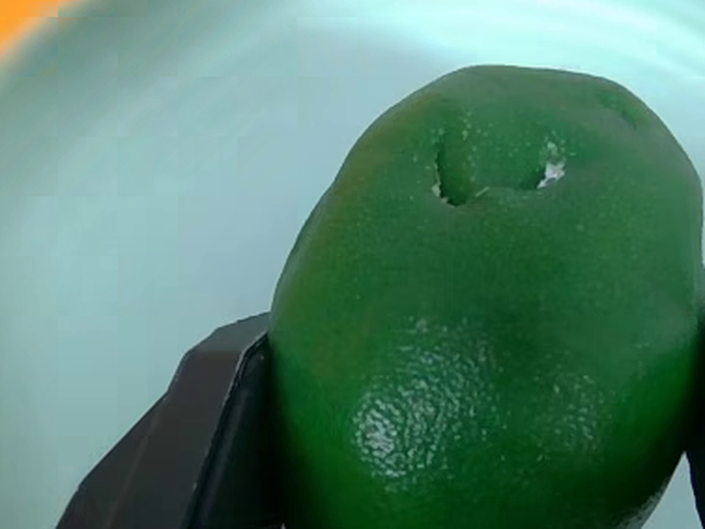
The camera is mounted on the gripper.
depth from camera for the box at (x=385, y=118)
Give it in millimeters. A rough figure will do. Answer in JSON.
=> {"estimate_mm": null}
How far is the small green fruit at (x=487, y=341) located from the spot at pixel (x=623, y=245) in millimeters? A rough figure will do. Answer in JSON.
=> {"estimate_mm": 20}
